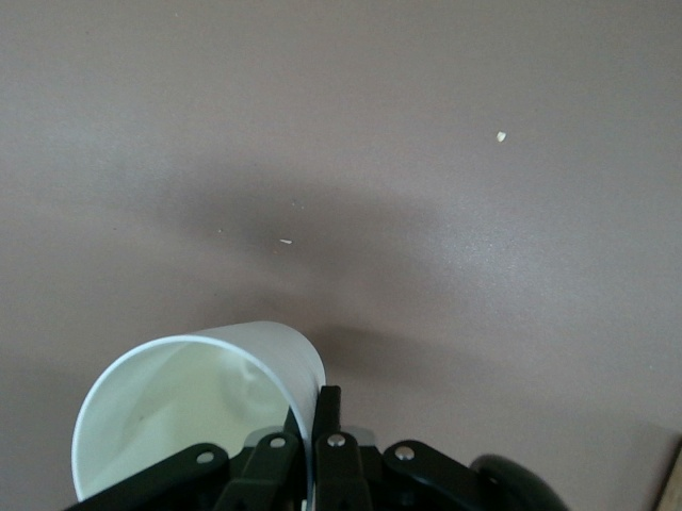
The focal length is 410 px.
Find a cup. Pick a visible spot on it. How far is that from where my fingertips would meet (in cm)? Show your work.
Where the fingertips would meet: at (316, 407), depth ≈ 16.4 cm
Cup: at (214, 385), depth ≈ 20.4 cm
Ahead = object depth - fingertip depth = 20.4 - 16.4 = 4.0 cm
Right of the fingertips ≈ -5.3 cm
Down from the fingertips ≈ 0.4 cm
Distance = √(ahead² + right² + down²) = √(4.0² + (-5.3)² + 0.4²) = 6.7 cm
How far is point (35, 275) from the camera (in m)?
0.249
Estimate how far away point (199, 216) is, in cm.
23.5
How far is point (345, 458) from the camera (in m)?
0.108
